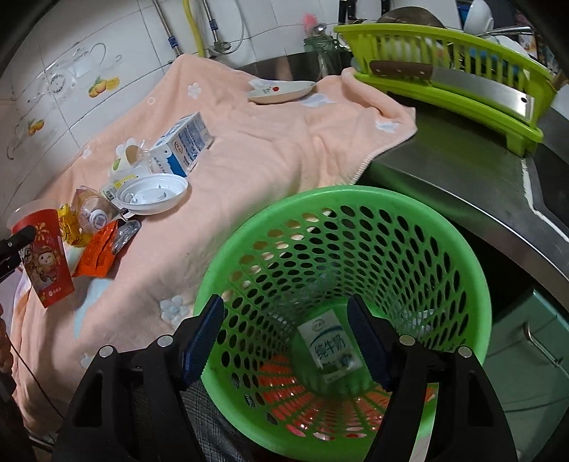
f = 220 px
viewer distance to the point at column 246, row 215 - 0.236 m
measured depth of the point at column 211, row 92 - 0.452 m
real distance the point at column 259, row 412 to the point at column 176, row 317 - 0.154 m
